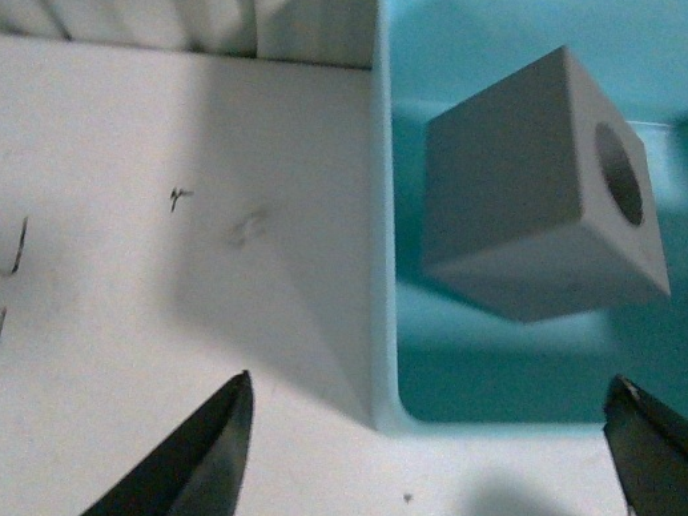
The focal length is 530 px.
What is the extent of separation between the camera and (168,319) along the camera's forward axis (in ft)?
0.94

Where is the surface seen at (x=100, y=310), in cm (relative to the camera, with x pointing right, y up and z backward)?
(-12.8, -2.8, -28.6)

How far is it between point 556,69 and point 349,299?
157 millimetres

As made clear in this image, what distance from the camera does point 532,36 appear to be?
0.31 meters

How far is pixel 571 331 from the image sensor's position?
1.000ft

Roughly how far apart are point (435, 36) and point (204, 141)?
155 millimetres

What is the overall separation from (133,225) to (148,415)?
0.11m

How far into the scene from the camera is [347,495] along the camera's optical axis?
257mm

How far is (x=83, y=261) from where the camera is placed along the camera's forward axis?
0.30 meters

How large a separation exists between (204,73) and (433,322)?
0.728 feet

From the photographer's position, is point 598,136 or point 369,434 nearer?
point 598,136

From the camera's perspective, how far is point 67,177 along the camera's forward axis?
317 mm

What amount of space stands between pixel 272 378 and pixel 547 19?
25.6 centimetres

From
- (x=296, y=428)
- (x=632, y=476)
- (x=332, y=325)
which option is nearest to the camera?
(x=632, y=476)

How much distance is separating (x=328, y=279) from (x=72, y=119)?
188 mm

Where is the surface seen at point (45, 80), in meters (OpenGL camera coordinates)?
(-0.188, 0.112, -0.344)

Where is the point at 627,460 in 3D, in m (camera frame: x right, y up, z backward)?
(0.049, -0.035, -0.089)

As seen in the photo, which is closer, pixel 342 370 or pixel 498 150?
pixel 498 150

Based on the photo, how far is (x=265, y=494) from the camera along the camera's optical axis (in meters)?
0.25

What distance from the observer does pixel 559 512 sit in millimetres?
262

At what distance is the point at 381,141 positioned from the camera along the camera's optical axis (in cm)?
24.8

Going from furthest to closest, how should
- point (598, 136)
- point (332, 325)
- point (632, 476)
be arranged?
point (332, 325) > point (598, 136) > point (632, 476)

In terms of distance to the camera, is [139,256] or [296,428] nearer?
[296,428]
